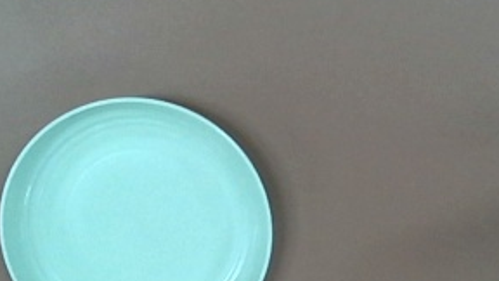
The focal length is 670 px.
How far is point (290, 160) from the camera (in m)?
0.508
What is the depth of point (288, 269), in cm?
53.0
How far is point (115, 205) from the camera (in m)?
0.508
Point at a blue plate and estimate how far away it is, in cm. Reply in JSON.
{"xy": [136, 215], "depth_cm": 51.1}
